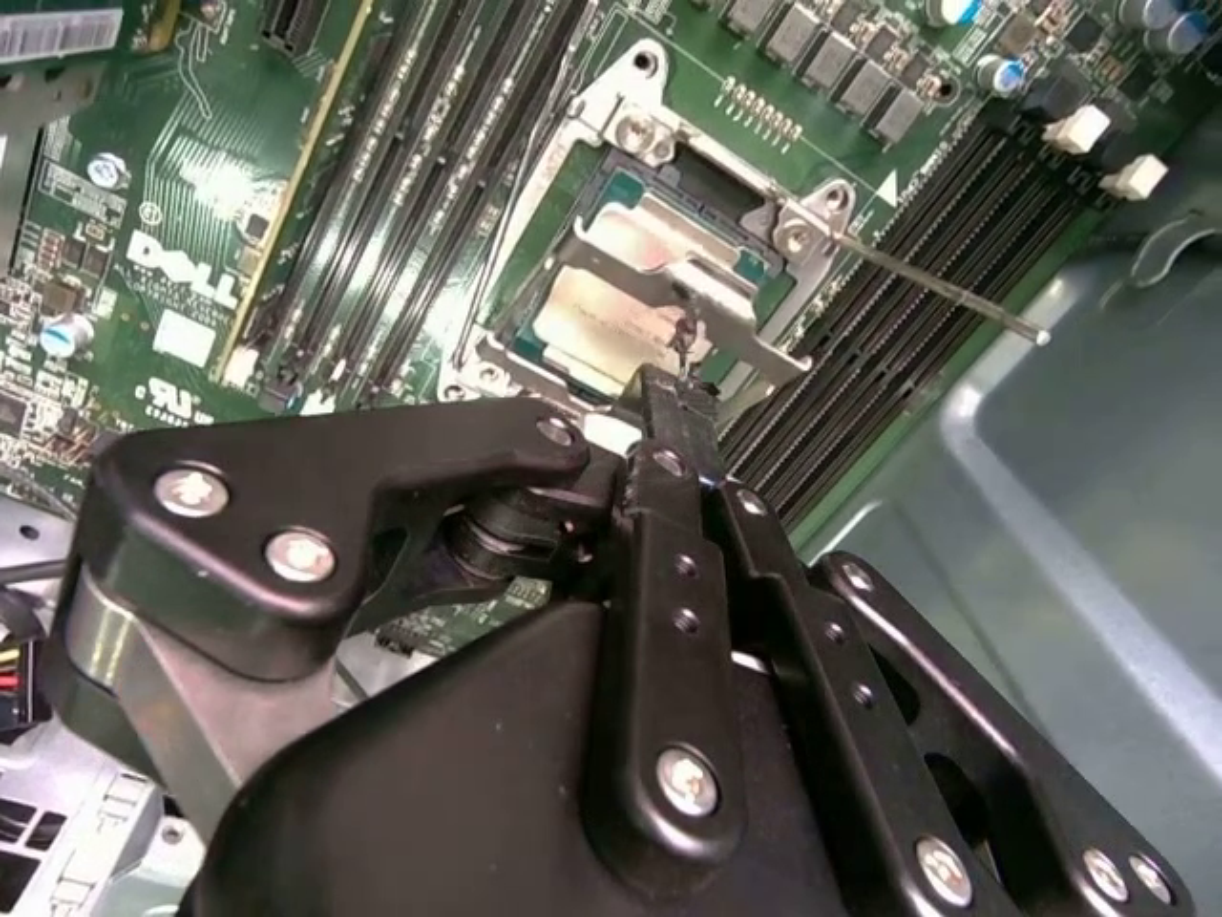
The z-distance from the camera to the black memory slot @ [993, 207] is 18 centimetres.
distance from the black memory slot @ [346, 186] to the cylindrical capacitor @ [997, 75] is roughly 15 centimetres
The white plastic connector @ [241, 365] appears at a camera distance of 18 centimetres.
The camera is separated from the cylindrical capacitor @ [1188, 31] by 16 centimetres.
